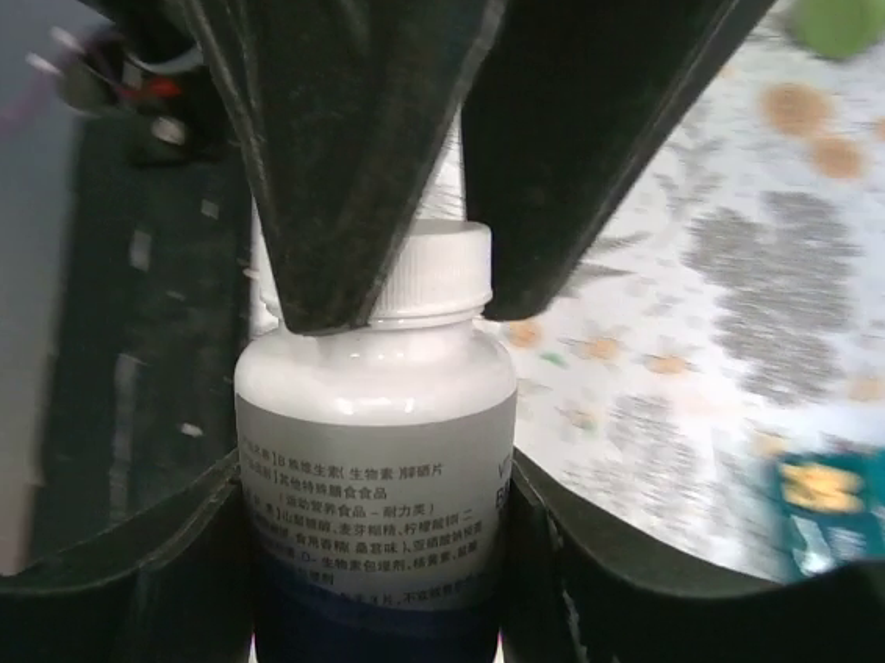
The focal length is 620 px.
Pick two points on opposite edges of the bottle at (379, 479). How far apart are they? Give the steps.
Actual size: about 4.6 cm
Edge pixels: (245, 489), (510, 470)
Size in the image = sqrt((510 - 245)^2 + (489 - 470)^2) = 266 px
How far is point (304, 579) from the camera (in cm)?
10.1
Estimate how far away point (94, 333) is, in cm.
38.0
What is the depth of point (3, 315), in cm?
39.4
